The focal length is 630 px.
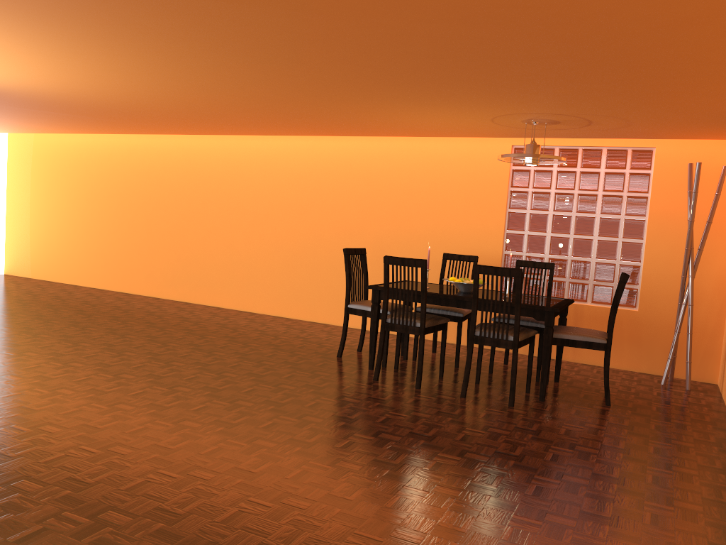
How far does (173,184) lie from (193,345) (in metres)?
2.69

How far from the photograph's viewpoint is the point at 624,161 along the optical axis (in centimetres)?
485

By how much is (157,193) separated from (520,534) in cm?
577

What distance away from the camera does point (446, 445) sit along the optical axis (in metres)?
2.91

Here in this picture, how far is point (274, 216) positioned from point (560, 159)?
10.3 ft

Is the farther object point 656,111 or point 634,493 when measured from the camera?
point 656,111

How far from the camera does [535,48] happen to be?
243cm

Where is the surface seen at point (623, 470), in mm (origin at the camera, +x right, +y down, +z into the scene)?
(1145, 867, 2762)

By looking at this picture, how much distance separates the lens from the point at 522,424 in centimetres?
332

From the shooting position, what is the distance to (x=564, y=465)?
2.77 meters

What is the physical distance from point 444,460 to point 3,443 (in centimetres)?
182

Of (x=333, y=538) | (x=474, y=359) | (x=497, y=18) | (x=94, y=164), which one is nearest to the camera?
(x=333, y=538)

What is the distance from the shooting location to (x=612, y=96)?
124 inches

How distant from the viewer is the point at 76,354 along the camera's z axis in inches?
162

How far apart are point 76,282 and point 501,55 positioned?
20.9ft

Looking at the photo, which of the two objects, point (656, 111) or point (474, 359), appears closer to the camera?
point (656, 111)

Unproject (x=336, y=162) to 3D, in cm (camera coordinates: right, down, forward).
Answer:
(-25, -103, 590)

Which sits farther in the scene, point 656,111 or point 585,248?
point 585,248

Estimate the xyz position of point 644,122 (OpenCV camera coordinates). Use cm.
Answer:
(169, -90, 377)

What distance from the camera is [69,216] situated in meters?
7.47

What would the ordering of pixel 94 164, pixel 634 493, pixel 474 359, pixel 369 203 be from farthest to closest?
pixel 94 164 > pixel 369 203 > pixel 474 359 > pixel 634 493

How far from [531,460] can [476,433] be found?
361 mm

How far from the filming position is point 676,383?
179 inches
